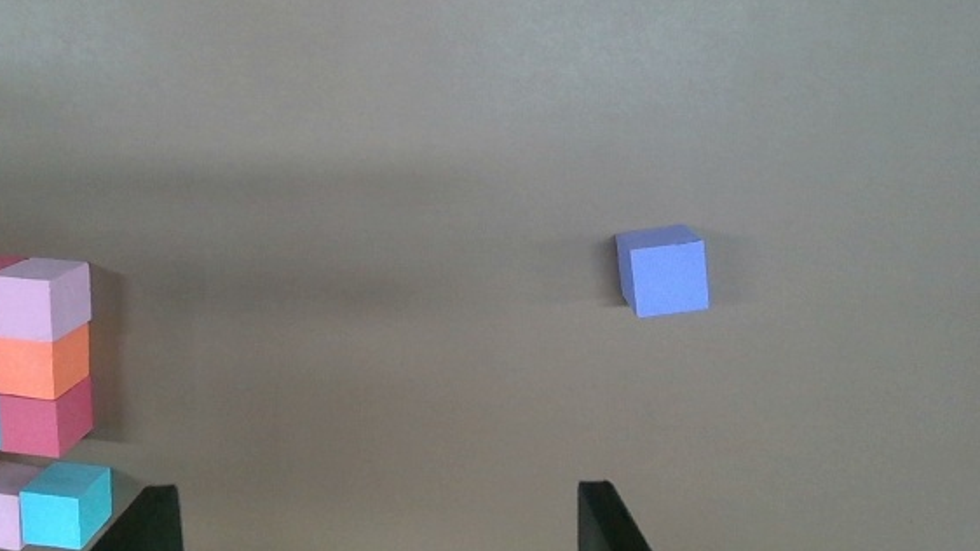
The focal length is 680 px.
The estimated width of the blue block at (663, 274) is 0.066 m.
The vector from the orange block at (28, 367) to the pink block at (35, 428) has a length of 0.064 m.
